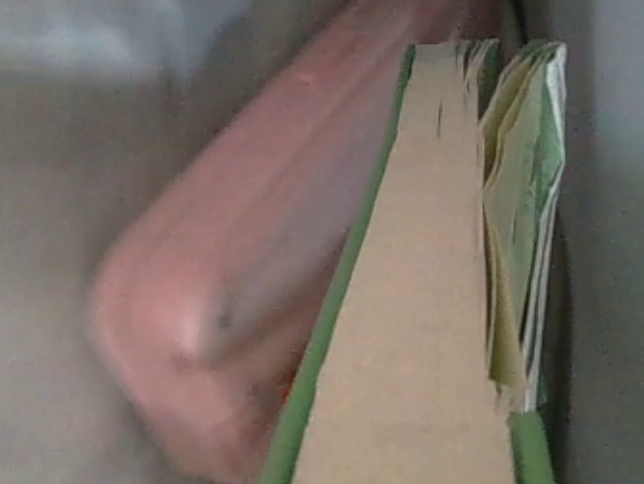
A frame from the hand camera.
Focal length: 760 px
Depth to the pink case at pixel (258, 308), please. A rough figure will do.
18 centimeters
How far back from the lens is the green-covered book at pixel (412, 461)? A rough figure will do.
6 centimeters
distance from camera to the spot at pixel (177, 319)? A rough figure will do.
17 centimeters
